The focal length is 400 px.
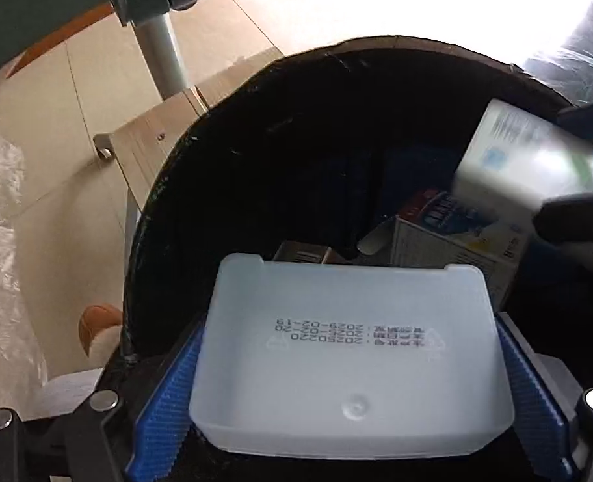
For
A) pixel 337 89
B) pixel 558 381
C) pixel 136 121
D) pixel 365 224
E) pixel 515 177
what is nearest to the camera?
pixel 558 381

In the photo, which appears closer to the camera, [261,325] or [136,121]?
[261,325]

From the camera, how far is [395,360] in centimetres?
9.3

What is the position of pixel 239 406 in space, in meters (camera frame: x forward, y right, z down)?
(0.086, -0.014, 0.038)

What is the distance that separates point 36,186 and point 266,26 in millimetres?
815

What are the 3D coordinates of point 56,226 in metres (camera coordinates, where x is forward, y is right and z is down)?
(0.876, -0.610, -0.029)

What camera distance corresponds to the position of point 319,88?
6.66 inches

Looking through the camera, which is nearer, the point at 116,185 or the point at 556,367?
the point at 556,367

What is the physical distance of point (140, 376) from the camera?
0.085 metres

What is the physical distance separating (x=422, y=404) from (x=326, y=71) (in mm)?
139

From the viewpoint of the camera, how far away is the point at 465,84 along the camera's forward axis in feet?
0.556

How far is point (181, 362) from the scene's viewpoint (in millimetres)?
92

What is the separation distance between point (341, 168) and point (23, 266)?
964mm

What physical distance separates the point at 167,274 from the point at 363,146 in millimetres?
118

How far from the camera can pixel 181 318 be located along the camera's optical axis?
0.154 meters

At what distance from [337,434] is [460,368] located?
35 mm

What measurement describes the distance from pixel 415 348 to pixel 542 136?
104 millimetres

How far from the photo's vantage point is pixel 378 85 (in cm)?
17.5

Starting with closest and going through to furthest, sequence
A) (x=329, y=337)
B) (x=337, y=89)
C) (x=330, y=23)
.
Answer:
(x=329, y=337) < (x=337, y=89) < (x=330, y=23)

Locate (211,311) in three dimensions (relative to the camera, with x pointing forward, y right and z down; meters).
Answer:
(0.104, -0.023, 0.019)

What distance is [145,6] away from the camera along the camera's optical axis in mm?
170

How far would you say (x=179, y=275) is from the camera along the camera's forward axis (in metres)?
0.158

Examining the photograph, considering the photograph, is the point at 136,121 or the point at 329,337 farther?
the point at 136,121
